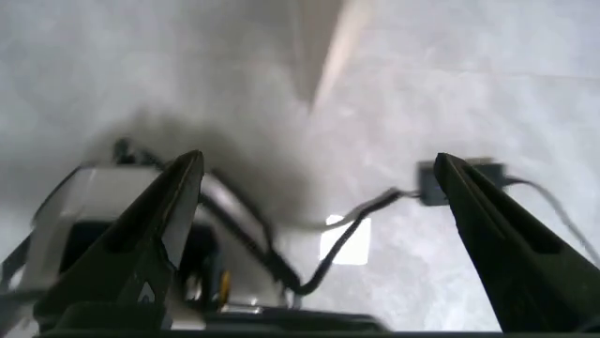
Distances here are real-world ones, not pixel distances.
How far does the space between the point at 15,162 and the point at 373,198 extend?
951mm

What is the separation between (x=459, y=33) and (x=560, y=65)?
277 millimetres

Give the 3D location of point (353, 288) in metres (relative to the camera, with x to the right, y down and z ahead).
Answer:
(0.150, 0.326, 0.825)

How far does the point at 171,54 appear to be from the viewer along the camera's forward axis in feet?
2.577

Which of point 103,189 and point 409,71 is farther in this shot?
point 409,71

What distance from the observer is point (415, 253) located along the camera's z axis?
2.694ft

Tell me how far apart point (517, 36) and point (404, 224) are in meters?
0.568

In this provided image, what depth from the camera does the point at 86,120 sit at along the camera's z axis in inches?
31.29

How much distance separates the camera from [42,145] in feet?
2.622

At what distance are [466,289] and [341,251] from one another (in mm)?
360

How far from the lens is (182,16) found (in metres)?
0.780

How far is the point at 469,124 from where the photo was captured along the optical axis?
2.592 feet

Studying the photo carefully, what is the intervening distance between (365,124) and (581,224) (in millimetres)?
648

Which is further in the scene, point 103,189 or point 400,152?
point 400,152

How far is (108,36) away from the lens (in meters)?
0.782

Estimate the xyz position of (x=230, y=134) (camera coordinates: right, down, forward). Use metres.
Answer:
(-0.176, -0.086, 0.795)

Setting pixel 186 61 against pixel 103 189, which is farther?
pixel 186 61

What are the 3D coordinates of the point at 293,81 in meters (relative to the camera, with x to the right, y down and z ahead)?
(-0.011, -0.222, 0.788)

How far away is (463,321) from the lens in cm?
83.5

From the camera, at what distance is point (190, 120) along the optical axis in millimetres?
793

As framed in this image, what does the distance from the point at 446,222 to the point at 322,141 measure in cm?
39.4
